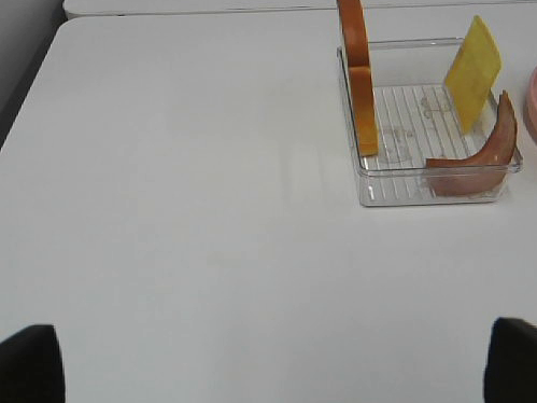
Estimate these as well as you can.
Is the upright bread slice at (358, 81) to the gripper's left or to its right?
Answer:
right
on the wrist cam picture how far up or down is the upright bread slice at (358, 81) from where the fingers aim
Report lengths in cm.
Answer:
up 2.2 cm
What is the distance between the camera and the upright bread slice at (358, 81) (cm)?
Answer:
44.4 cm
